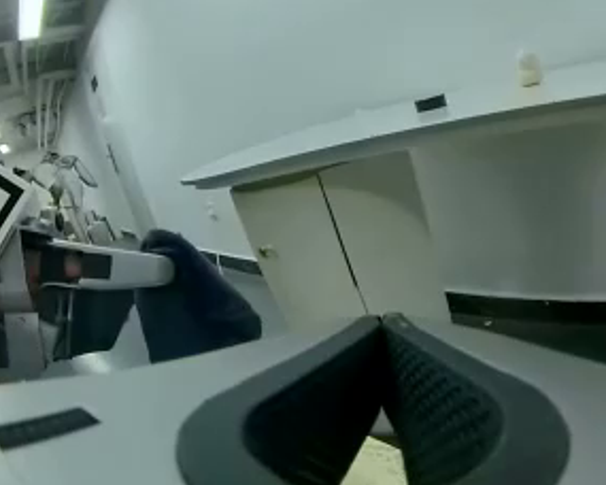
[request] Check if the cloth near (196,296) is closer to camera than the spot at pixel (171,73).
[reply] Yes.
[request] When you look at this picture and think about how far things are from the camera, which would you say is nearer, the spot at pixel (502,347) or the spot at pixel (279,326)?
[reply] The spot at pixel (502,347).
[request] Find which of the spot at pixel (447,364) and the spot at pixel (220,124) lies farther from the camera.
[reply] The spot at pixel (220,124).
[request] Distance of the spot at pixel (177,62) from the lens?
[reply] Approx. 163 cm.
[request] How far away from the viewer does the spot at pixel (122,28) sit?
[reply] Approx. 204 cm.
